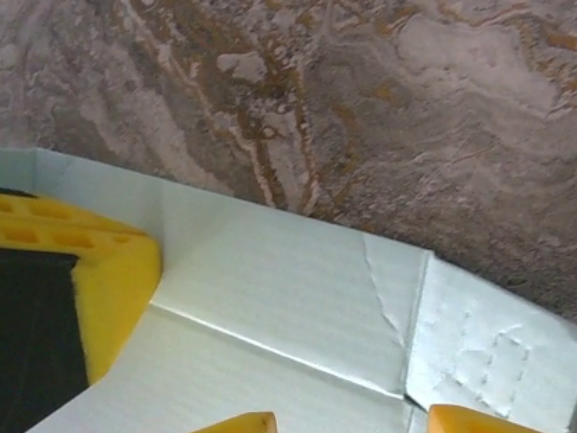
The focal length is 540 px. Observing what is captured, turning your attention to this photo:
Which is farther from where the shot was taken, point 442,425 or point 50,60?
point 50,60

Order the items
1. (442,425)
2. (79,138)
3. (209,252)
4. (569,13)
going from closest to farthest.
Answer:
(442,425) < (569,13) < (209,252) < (79,138)

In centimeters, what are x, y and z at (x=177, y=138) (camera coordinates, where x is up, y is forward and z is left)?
(2.3, 16.6, 3.3)

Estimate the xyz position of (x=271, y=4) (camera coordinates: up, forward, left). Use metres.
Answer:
(0.056, 0.146, 0.004)

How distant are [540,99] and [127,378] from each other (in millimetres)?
149

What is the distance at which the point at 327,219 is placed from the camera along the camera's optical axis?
14.1cm

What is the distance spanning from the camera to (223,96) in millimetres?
156

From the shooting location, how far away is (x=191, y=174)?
6.46 inches

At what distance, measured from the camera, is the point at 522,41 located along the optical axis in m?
0.113

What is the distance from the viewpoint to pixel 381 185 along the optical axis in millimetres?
133

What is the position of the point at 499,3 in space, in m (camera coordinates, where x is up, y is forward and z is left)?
(0.047, 0.115, -0.046)

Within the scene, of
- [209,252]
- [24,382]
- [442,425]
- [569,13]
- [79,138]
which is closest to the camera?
[442,425]

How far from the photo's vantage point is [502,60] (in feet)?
0.379

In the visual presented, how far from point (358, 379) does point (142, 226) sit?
0.083 metres

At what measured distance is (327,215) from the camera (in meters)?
0.141

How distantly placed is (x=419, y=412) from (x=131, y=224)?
105 millimetres

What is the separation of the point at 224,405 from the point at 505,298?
8.9 centimetres

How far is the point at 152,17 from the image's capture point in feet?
0.552

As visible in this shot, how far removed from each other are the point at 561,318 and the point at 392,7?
0.265 ft

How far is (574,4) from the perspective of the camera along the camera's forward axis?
10.7 centimetres

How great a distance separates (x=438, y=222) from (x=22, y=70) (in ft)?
0.518

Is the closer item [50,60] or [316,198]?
[316,198]

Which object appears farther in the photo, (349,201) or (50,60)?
(50,60)
